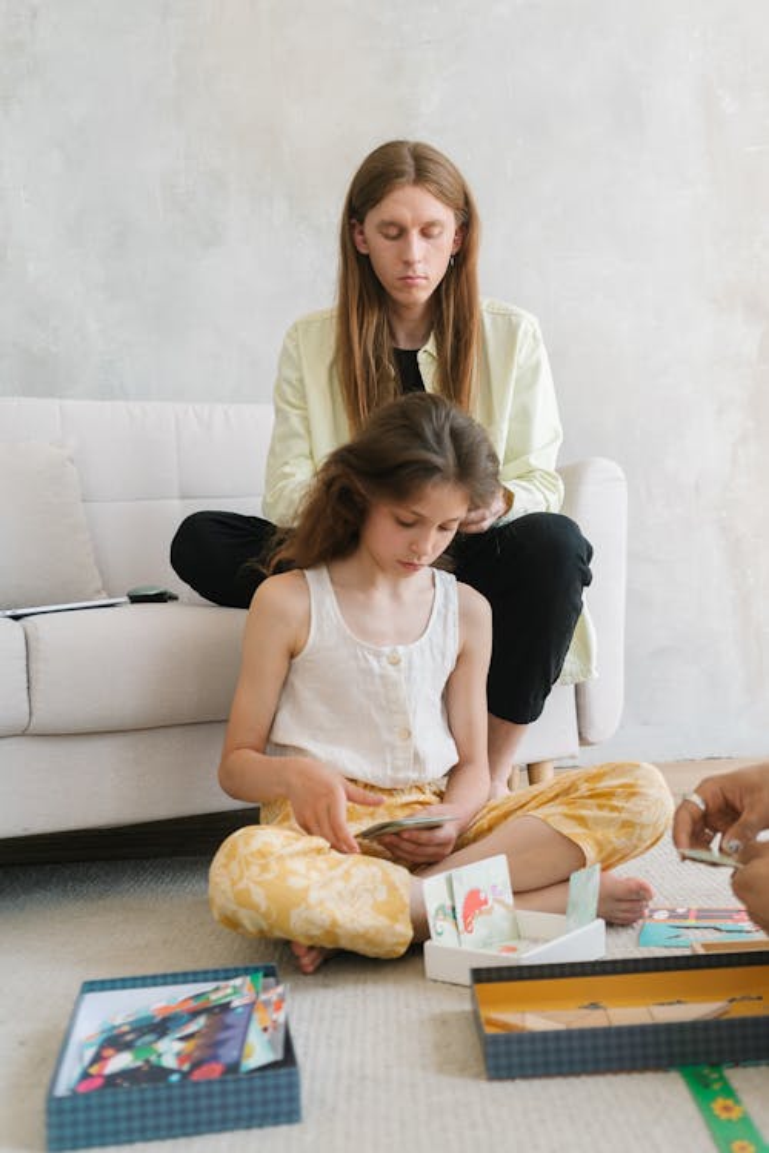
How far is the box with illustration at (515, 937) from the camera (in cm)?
147.7
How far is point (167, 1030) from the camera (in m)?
1.13
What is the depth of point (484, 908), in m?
1.50
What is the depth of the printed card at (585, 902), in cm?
146.8
